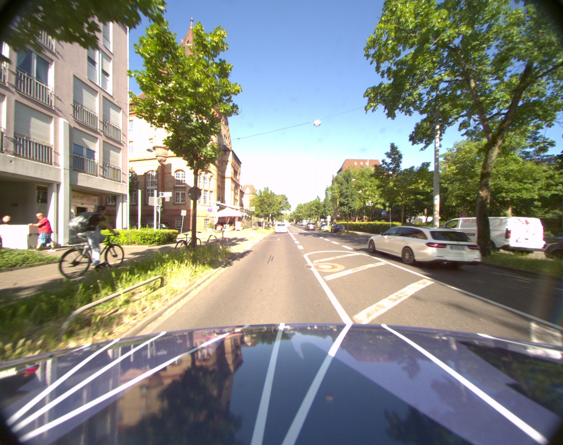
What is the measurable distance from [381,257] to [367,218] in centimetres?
5323

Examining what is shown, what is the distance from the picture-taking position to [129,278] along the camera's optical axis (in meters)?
4.38

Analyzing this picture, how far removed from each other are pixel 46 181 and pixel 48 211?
2781 mm

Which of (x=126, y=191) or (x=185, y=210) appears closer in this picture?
(x=126, y=191)

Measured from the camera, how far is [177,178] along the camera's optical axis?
33993mm

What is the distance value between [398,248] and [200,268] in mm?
7395

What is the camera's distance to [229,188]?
41148 mm

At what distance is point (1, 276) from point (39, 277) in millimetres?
736

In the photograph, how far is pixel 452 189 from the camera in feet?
86.3

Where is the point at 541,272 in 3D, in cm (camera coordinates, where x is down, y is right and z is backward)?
(160, 872, -667)

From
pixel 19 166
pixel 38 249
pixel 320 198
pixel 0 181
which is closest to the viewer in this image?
pixel 38 249

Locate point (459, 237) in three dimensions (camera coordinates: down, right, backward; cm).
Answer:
(37, 517, -577)

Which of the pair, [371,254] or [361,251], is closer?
[371,254]

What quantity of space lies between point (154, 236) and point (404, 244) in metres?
12.2

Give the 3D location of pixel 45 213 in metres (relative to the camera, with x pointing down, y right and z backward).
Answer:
(-0.64, -13.21, -11.04)

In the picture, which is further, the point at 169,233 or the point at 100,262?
the point at 169,233

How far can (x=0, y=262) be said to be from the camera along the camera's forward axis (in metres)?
5.22

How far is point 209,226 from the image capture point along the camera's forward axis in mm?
27746

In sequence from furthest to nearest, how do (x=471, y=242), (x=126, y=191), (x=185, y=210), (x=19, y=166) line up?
(x=185, y=210), (x=126, y=191), (x=19, y=166), (x=471, y=242)

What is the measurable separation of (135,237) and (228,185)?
32.4m

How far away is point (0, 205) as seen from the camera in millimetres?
10153

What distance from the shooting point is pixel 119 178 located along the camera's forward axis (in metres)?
13.9

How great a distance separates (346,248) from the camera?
12.4m
